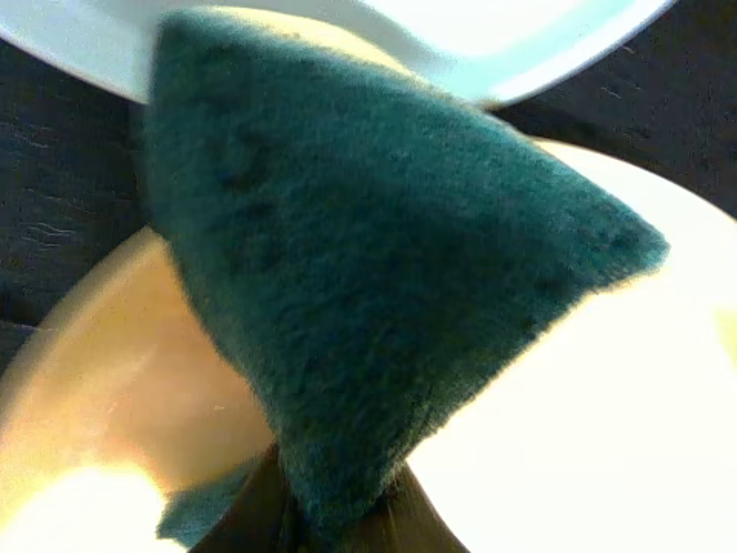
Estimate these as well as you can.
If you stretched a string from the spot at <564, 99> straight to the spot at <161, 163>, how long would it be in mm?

85 mm

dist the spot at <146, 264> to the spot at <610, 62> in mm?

108 mm

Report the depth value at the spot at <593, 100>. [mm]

111 mm

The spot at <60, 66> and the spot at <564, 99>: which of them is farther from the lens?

The spot at <564, 99>

